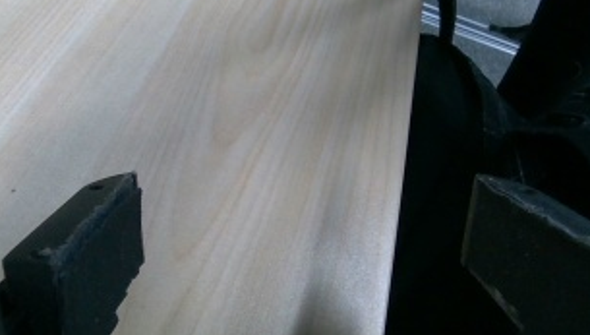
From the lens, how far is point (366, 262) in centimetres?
14.3

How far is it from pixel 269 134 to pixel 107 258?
0.303 ft

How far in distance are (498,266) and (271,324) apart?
0.220ft

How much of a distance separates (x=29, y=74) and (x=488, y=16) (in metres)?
1.32

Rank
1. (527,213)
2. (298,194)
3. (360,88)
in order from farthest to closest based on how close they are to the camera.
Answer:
(360,88)
(298,194)
(527,213)

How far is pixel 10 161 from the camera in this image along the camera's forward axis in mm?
129

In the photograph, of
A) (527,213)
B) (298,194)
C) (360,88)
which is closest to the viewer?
(527,213)

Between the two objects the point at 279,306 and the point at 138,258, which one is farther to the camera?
the point at 279,306

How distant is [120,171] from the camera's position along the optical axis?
137mm

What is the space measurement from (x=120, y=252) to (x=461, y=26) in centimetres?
126.8

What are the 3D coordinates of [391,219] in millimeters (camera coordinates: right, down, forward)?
(35, 19, 154)

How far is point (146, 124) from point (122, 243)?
0.08 metres

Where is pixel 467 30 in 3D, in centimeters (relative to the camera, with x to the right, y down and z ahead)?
(46.8, -37.5, 117.7)

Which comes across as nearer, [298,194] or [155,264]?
[155,264]

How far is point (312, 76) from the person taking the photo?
0.18 metres

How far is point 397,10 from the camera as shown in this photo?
0.706 feet

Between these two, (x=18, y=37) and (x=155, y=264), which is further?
(x=18, y=37)

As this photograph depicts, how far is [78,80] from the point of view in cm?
15.0

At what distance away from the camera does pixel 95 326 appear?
0.07 meters

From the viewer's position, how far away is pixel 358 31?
20.0cm

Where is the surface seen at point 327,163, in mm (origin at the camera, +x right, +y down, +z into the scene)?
(12, -1, 159)

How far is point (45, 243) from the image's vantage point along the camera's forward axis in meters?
0.06

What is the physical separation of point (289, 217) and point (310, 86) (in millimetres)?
61
